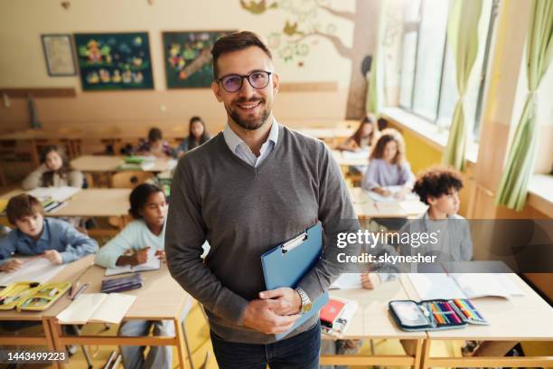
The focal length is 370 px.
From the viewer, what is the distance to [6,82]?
675cm

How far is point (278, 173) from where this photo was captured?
3.74 ft

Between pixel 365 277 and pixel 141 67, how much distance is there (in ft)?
19.8

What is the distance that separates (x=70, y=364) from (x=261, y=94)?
7.96 ft

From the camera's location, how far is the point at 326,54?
6.74 metres

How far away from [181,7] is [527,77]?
559 centimetres

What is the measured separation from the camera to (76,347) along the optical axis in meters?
2.63

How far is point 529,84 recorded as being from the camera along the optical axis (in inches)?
106

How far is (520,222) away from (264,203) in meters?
2.71

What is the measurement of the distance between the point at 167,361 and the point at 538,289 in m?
2.56

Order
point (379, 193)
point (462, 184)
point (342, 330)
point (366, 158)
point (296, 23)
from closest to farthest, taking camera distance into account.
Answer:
point (342, 330)
point (462, 184)
point (379, 193)
point (366, 158)
point (296, 23)

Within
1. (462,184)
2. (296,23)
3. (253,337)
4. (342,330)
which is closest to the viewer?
(253,337)

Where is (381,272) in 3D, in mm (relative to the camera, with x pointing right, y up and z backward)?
(592, -495, -2092)

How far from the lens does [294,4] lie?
254 inches

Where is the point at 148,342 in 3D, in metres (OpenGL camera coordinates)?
(-0.65, -0.80, -1.89)

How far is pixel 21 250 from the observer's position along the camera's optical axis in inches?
96.2

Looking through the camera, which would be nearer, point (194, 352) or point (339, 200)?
point (339, 200)

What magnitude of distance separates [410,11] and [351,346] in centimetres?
597

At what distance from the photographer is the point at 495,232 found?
10.4 ft

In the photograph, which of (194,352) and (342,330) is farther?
(194,352)

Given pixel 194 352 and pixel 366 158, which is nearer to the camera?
pixel 194 352

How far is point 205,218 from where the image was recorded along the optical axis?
44.8 inches

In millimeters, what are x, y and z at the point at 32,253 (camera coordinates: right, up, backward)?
(-1601, -454, -2447)
